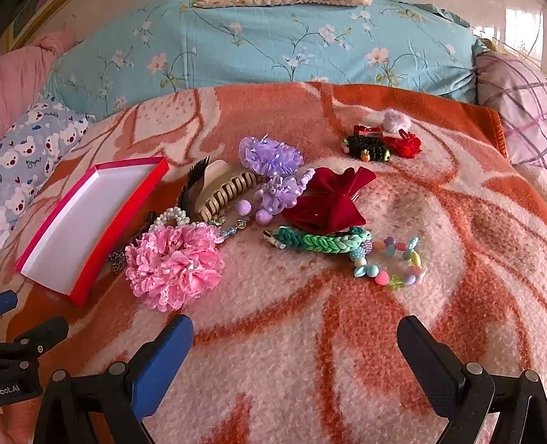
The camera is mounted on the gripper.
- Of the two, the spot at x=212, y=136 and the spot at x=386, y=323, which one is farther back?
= spot at x=212, y=136
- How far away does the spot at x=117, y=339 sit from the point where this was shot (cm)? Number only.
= 16.1
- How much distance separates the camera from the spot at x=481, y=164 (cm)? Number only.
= 30.0
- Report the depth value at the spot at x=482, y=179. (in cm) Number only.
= 26.6
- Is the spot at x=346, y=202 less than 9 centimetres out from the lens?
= no
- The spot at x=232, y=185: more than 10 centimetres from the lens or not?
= yes
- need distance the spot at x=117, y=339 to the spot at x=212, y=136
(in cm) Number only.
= 41.5
